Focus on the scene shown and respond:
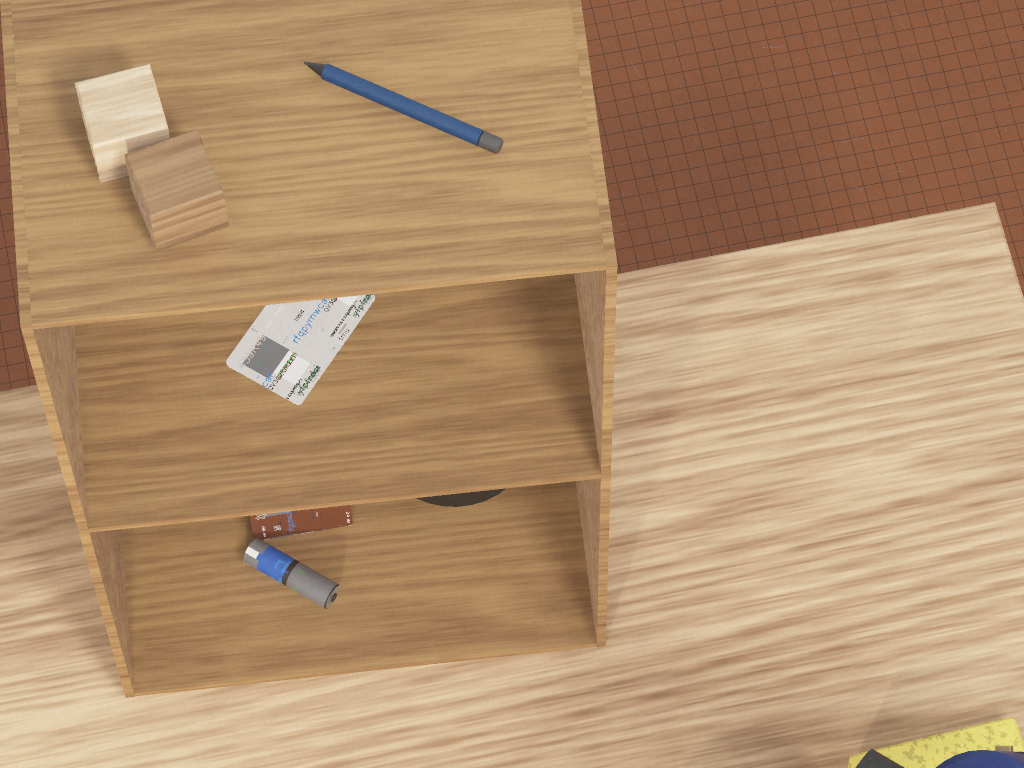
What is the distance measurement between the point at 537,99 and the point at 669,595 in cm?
55.6

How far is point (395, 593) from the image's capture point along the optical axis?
2.54 m

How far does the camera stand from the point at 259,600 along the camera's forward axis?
2.53m

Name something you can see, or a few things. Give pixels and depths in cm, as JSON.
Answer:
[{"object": "cube", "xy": [121, 117], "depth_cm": 202.6}, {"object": "pen", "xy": [407, 107], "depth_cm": 206.4}]

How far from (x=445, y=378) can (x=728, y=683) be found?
340 mm

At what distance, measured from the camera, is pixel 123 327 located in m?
2.32

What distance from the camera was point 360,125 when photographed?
6.790ft

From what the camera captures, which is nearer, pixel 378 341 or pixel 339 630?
pixel 378 341

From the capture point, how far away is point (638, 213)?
3.49 meters

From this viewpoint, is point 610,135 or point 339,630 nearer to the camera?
point 339,630

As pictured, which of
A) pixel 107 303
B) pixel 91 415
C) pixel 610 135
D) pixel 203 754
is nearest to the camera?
pixel 107 303

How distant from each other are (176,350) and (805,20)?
4.547 ft

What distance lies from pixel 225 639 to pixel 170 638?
1.42 inches

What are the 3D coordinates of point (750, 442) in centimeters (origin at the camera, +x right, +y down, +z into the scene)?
(16.0, 3.9, 258.7)

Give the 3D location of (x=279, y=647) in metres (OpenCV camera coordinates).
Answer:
(-0.152, 0.173, 2.520)

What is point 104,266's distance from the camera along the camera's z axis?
2034 mm

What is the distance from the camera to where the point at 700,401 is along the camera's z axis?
260.0cm

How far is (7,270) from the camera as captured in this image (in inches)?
136.71
